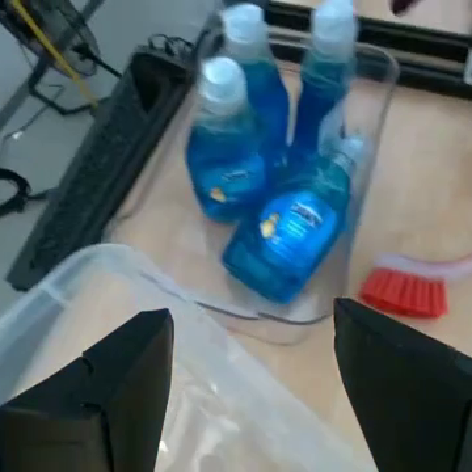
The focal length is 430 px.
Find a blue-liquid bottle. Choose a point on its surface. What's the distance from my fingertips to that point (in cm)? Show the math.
Where the fingertips would meet: pixel (248, 314), depth ≈ 11.0 cm
Blue-liquid bottle: pixel (329, 63), depth ≈ 31.0 cm
Ahead = object depth − fingertip depth = 31.0 − 11.0 = 20.0 cm
Right of the fingertips ≈ 7.8 cm
Down from the fingertips ≈ -14.9 cm
Distance = √(ahead² + right² + down²) = √(20.0² + 7.8² + (-14.9)²) = 26.1 cm
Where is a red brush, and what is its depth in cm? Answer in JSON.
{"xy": [403, 289], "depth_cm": 33.8}
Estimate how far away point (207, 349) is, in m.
0.222
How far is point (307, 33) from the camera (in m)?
0.499
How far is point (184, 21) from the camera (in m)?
1.856
